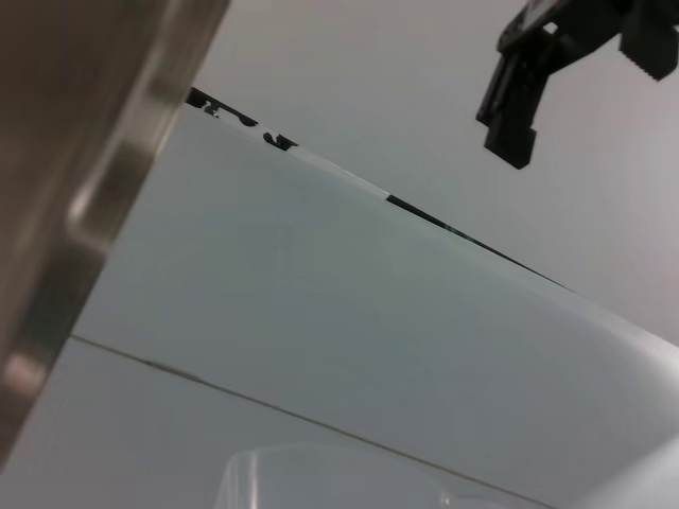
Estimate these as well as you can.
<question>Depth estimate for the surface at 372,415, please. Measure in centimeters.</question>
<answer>64.2 cm</answer>
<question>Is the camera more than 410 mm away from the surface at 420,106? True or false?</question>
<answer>true</answer>
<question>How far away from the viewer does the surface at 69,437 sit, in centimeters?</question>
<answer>48.7 cm</answer>
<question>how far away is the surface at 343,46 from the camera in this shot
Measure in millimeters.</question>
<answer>761 mm</answer>
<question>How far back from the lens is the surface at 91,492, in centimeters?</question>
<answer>46.8 cm</answer>
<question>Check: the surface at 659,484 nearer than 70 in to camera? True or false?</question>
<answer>true</answer>
